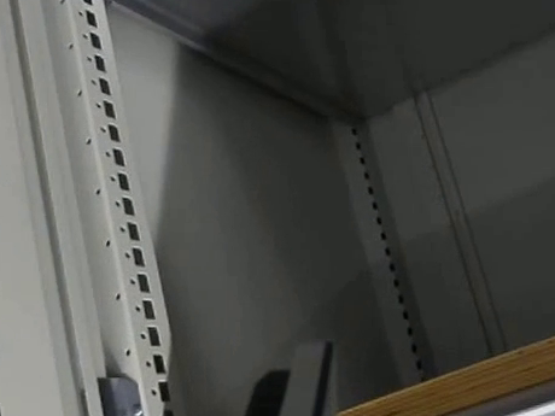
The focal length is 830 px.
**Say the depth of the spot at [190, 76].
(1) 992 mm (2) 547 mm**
1

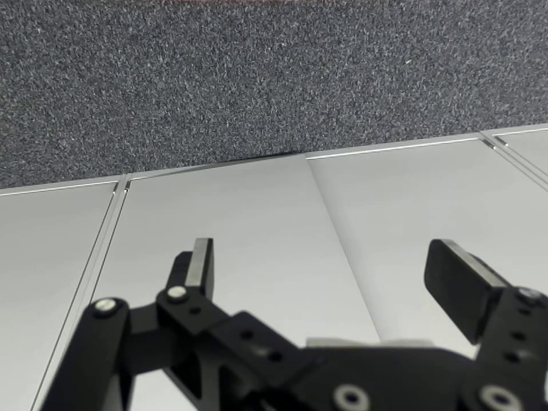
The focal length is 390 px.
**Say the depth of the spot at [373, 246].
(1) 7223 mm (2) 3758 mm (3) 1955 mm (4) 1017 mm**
4

